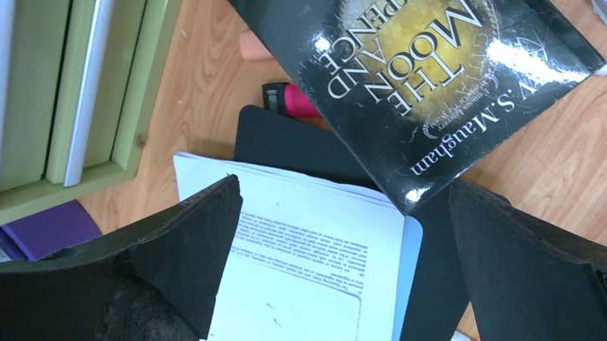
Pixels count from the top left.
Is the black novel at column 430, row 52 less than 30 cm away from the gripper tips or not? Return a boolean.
True
